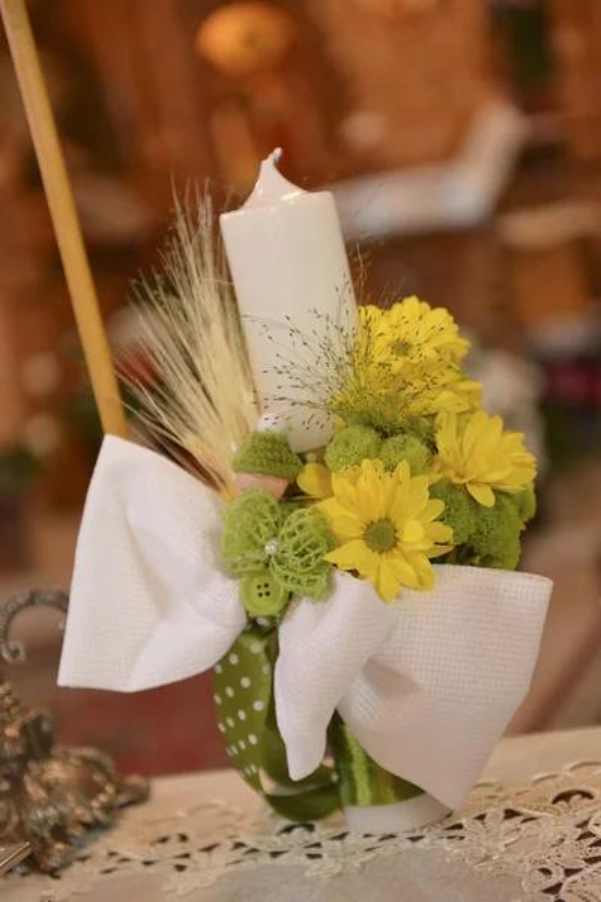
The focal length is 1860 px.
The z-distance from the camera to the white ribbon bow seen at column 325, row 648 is 83.1 cm.
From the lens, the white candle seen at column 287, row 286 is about 87.6 cm away.
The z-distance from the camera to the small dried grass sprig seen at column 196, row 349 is 92.0 cm.
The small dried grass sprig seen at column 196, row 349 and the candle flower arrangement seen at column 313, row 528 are 12.7 cm apart.
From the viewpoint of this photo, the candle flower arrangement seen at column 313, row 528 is 84.5 cm away.
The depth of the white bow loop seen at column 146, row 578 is 90.0 cm.
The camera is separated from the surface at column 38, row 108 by 92.2 cm.
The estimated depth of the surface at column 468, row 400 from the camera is 88.7 cm.
